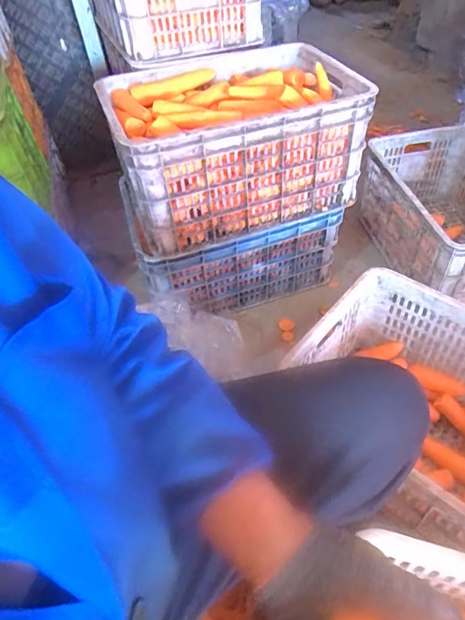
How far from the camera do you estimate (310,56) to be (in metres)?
1.007

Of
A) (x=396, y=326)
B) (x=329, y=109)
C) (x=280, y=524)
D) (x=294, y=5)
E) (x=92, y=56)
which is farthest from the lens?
(x=294, y=5)

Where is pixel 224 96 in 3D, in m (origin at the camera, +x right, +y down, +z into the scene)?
(-0.016, -0.478, 0.931)

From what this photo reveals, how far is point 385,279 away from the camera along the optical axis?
0.867 metres

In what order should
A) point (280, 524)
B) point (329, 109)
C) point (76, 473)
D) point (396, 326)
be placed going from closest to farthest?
point (76, 473)
point (280, 524)
point (329, 109)
point (396, 326)

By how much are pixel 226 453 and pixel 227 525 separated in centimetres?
5.3

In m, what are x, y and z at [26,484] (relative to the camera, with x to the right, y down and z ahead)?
(-0.094, 0.079, 0.204)

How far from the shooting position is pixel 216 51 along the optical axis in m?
1.066

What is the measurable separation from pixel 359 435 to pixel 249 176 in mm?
609

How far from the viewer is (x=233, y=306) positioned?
1168mm

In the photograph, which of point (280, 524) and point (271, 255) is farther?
point (271, 255)

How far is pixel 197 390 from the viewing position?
1.257ft

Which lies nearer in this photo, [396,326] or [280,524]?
[280,524]

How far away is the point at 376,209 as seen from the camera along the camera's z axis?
1281 millimetres

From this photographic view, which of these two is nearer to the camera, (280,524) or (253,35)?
(280,524)

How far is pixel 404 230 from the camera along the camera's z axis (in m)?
1.150

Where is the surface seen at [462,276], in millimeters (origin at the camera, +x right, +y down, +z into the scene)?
(570, -84, 1018)

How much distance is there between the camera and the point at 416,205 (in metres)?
1.056

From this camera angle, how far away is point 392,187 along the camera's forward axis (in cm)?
116.0

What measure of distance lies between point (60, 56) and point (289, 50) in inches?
35.07

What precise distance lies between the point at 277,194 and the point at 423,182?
0.761 metres

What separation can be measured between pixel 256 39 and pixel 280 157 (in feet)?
1.391

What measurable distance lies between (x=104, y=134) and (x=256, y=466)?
1.609 m
